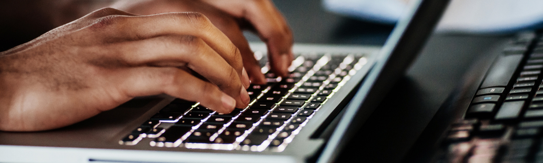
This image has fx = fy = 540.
distance from camera to the point at (221, 14) in centimeters?
roughly 62.2cm
The point at (221, 14) to the keyboard key at (501, 70), how far in centimeters?
roughly 30.2cm
Judging from the image, how far is the point at (78, 95) from the laptop keyboard at (262, 110) in centimeters?
roughly 15.0cm
depth of the laptop keyboard at (262, 110)
Measure in centimeters.
roughly 46.3cm
Quick check: how far is the point at (235, 104) from the point at (81, 65) in centimeters?
roughly 12.9cm
